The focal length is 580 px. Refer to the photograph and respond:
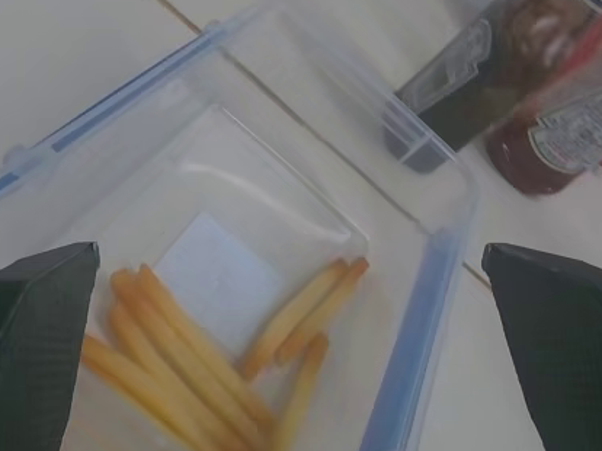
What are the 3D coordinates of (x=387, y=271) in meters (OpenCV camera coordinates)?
(0.039, 0.021, 0.269)

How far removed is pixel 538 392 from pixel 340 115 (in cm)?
23.6

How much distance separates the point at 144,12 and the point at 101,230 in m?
0.13

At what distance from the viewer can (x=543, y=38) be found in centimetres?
27.0

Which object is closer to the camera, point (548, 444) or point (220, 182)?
point (548, 444)

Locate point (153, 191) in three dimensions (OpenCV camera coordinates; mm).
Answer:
(-57, -13, 219)

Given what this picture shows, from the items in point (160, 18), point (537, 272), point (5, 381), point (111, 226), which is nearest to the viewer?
point (5, 381)

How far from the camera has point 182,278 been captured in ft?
0.68

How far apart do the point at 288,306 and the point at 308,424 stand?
45mm

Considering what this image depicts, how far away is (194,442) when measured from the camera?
6.94 inches

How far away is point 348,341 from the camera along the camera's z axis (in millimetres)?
235

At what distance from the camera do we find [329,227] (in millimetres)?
266

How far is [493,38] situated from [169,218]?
18.2cm

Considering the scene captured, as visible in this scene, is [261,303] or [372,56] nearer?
[261,303]

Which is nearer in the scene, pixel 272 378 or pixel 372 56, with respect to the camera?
pixel 272 378

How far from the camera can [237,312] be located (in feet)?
0.70

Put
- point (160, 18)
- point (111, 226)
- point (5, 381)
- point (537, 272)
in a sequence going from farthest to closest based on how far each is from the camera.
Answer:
point (160, 18) > point (111, 226) > point (537, 272) > point (5, 381)

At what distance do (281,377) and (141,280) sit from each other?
0.201ft

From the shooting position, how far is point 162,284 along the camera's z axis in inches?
7.81

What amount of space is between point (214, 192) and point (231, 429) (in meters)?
0.10

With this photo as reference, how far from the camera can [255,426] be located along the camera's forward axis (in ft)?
0.63

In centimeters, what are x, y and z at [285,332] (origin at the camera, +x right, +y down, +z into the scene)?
(-0.6, 4.1, 21.9)

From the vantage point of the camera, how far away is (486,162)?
0.37 meters
